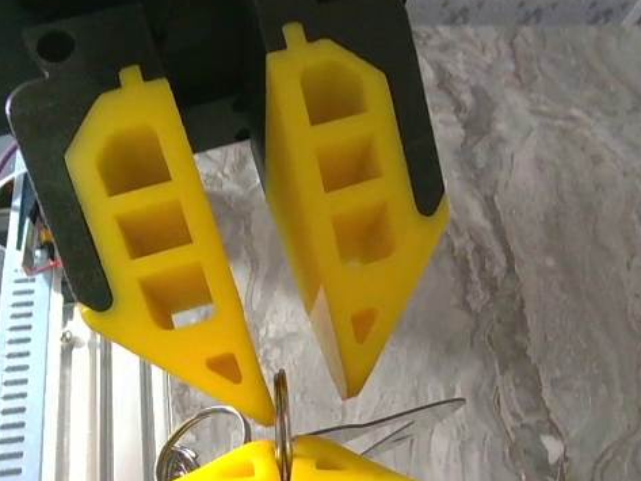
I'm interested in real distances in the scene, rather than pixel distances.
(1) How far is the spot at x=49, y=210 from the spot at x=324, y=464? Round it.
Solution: 6 cm
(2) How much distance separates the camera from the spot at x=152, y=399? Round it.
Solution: 38 cm
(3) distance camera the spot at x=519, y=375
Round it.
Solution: 45 cm
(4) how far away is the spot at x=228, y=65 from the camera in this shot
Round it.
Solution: 12 cm
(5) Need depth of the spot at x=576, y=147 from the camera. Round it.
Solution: 62 cm
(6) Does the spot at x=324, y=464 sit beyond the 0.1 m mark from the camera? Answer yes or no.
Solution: No
